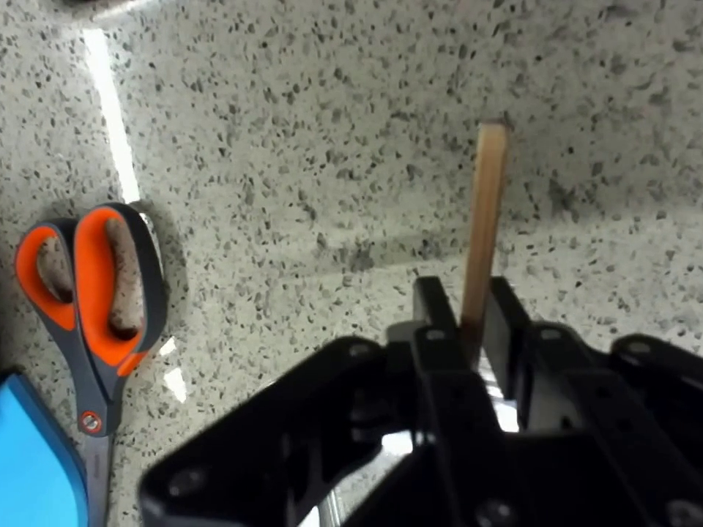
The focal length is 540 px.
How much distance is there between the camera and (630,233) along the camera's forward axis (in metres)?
0.19

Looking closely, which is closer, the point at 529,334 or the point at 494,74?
the point at 529,334

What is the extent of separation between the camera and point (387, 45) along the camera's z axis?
0.21 metres

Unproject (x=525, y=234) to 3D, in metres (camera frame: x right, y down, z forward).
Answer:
(0.067, -0.011, 0.204)

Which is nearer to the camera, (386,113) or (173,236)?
(386,113)

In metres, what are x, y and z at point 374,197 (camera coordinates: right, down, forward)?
(0.010, -0.027, 0.219)

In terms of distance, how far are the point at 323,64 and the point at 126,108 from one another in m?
0.10

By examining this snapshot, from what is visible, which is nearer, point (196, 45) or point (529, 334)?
point (529, 334)

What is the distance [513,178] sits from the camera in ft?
0.66

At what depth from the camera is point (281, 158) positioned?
0.23 meters

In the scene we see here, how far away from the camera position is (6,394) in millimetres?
282

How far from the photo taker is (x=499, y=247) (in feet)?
0.68

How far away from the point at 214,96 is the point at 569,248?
159 mm

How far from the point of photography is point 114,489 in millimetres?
291

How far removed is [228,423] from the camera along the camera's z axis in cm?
9.7

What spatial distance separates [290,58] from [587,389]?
17.6 cm

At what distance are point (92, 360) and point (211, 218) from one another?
0.09 metres

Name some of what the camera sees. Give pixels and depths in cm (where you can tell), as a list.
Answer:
- blue lid [17,453]: 29.0 cm
- light wooden chopstick [488,191]
